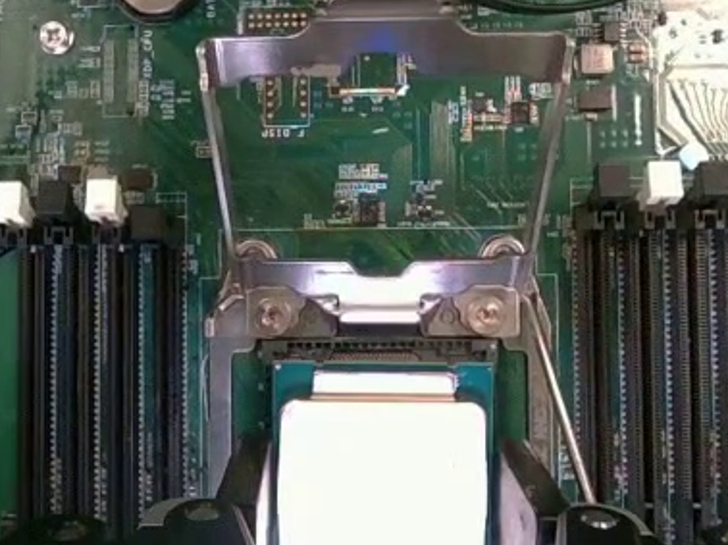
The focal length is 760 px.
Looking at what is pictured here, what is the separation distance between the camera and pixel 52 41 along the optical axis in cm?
17.1

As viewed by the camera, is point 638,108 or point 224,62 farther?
point 638,108

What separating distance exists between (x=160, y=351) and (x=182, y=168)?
4.2cm

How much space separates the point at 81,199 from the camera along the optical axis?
169mm

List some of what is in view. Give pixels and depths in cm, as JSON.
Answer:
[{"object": "cpu", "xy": [380, 505], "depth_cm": 14.6}, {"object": "thin lever", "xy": [557, 401], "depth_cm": 16.8}, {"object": "socket", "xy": [363, 347], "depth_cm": 16.6}]

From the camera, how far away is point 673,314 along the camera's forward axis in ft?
0.549

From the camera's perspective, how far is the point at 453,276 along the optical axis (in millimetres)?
159

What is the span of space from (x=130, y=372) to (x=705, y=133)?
0.458 feet

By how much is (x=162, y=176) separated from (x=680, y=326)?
0.392 ft

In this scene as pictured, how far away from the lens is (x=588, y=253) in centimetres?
16.7

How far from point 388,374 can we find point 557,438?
42 mm

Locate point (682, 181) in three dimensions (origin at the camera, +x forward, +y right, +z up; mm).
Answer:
(161, 66, 19)

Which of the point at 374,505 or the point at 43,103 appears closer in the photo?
the point at 374,505

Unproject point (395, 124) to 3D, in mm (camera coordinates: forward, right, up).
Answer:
(172, 7, 34)

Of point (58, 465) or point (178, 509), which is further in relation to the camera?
point (58, 465)

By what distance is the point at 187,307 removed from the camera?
171mm

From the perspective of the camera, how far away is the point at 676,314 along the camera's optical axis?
0.549ft

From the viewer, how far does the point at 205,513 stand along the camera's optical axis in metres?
0.109
